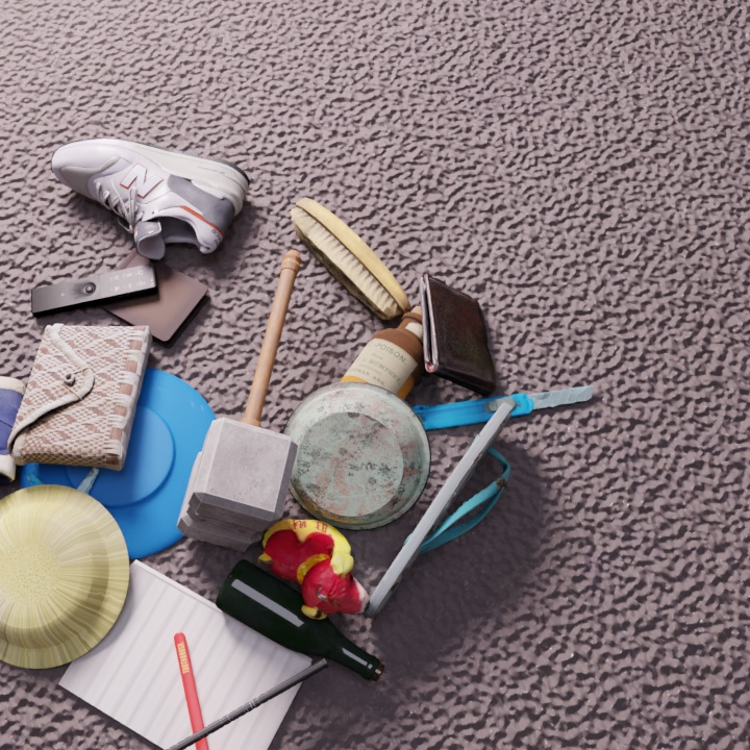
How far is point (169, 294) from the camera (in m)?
1.111
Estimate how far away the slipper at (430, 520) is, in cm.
95.7
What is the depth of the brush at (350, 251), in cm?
110.5
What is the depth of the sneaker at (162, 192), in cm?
112.7
